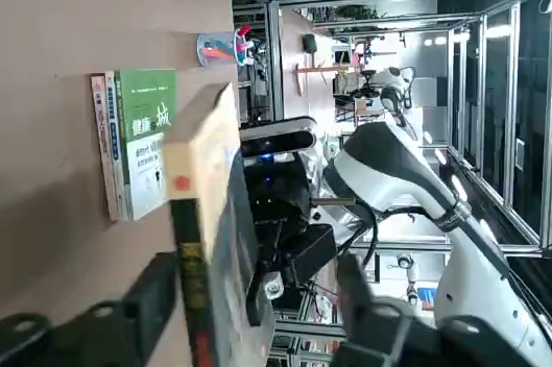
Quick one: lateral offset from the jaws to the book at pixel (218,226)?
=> It's 1.4 centimetres to the left.
